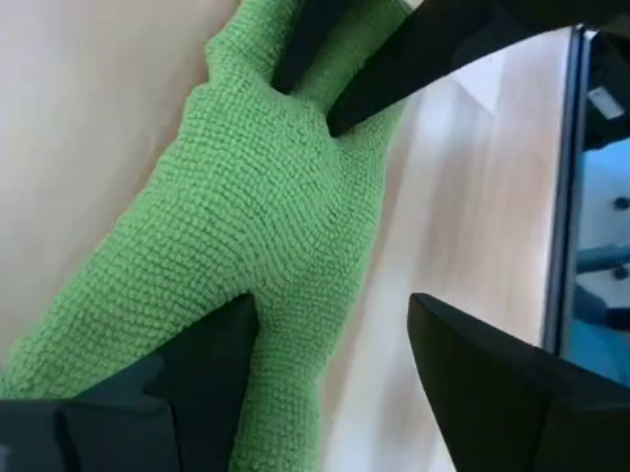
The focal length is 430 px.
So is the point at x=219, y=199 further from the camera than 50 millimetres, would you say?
Yes.

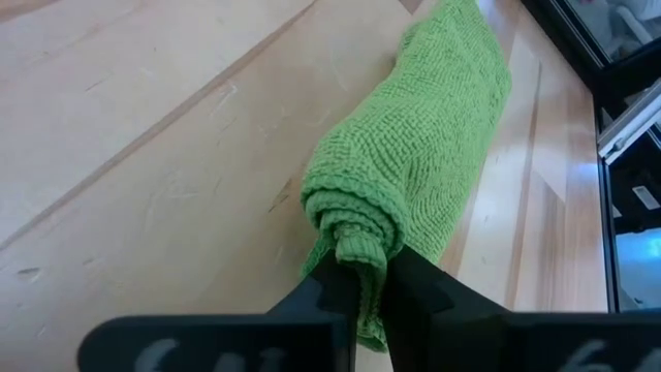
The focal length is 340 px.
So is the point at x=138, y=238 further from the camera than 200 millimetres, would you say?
No.

